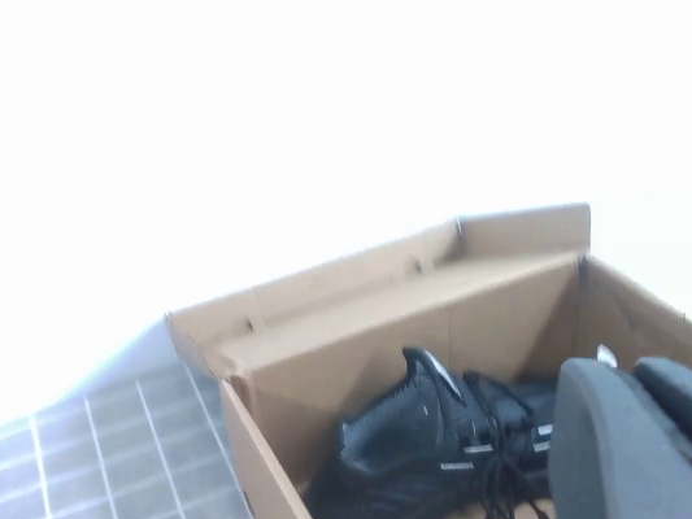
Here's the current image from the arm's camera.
est. distance the spot at pixel x=51, y=469 to the open shoe box at x=335, y=322	273mm
est. distance the spot at pixel x=474, y=107 to the spot at pixel x=621, y=361	281mm
est. distance the spot at pixel x=169, y=134 to the spot at pixel x=94, y=484	292mm
est. distance the spot at pixel x=34, y=35 to the spot at pixel x=196, y=147	153mm
sensor-to-open shoe box at x=335, y=322 distance	597mm
the spot at pixel x=51, y=469 distance from lens	649mm
the spot at pixel x=196, y=147 distance from viewpoint	663mm
